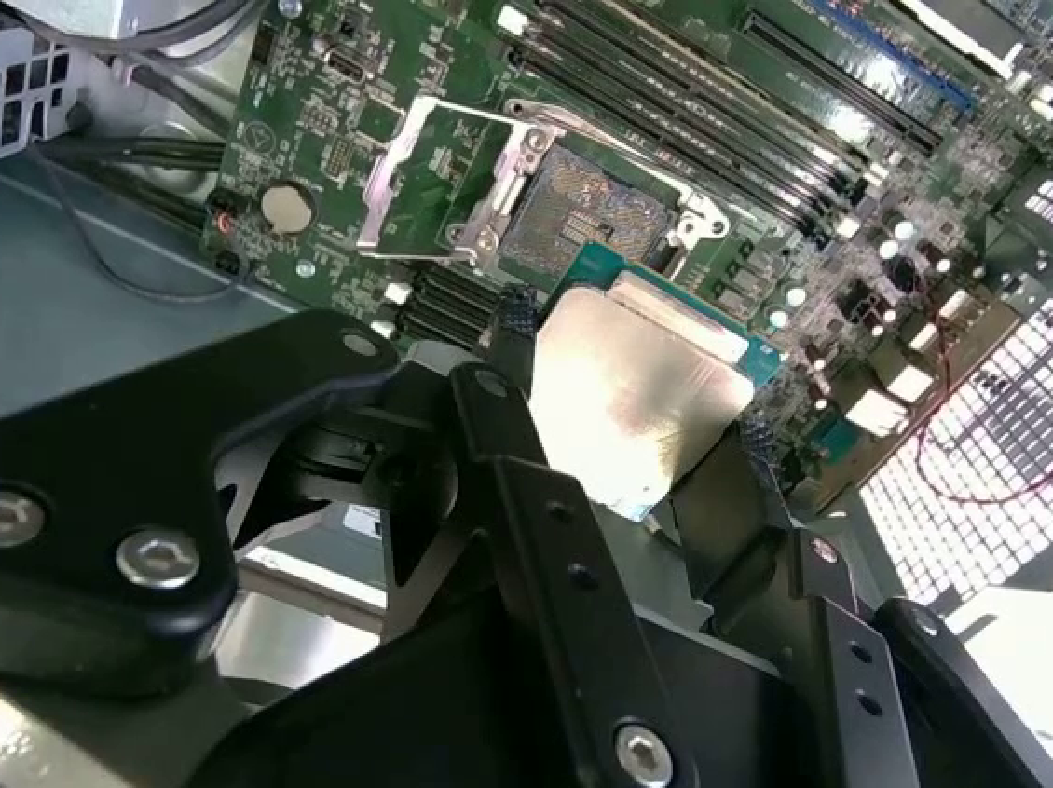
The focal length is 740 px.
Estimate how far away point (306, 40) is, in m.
0.27
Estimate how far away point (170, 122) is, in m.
0.30
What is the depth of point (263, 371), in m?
0.09
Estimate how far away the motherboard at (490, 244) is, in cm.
31.3
